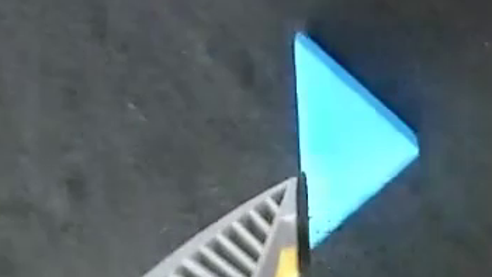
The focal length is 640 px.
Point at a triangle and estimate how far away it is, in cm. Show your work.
Position in the image: (346, 139)
Opposite edges: (298, 151), (419, 147)
Size in pixels = sqrt((419 - 298)^2 + (151 - 147)^2) = 121 px
True size: about 2.3 cm
Distance = focal length * true size / size in pixels = 640 * 2.3 / 121 = 12.2 cm
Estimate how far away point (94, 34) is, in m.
0.120
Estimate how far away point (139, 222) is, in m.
0.139
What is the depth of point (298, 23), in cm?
12.0
